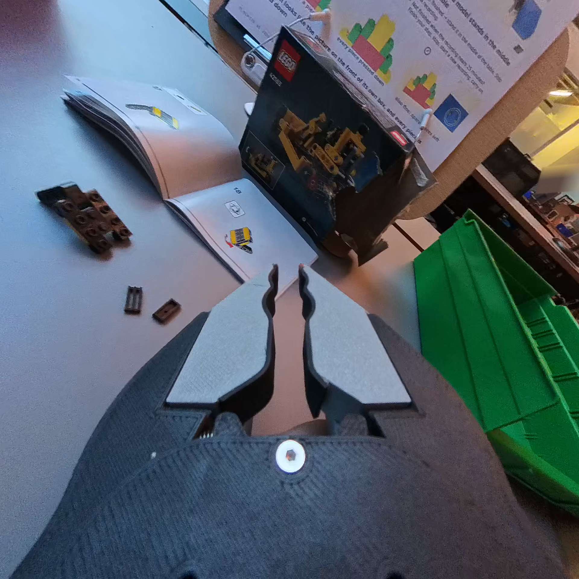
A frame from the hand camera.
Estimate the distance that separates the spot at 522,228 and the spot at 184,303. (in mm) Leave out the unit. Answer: 1949
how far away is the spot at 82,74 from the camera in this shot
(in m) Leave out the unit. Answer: 0.219
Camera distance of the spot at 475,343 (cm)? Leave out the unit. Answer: 22.8
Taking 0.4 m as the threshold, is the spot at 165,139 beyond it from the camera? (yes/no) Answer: no
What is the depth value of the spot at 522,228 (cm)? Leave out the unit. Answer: 142.6
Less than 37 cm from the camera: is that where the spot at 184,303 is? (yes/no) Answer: yes
